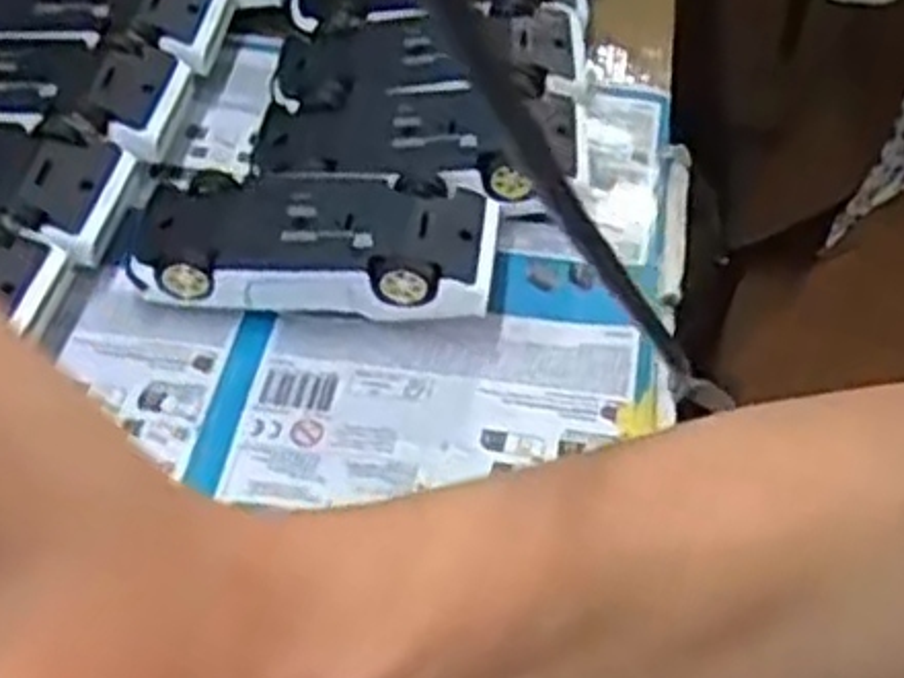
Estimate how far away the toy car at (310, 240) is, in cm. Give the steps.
Opposite edges: (128, 236), (496, 259)
Actual span ≈ 13.6 cm
Apparent span = √((496 - 128)² + (259 - 236)²) = 369 px
Focal length ≈ 1340 px
Depth = focal length · actual span / apparent span = 1340 · 13.6 / 369 = 49.4 cm
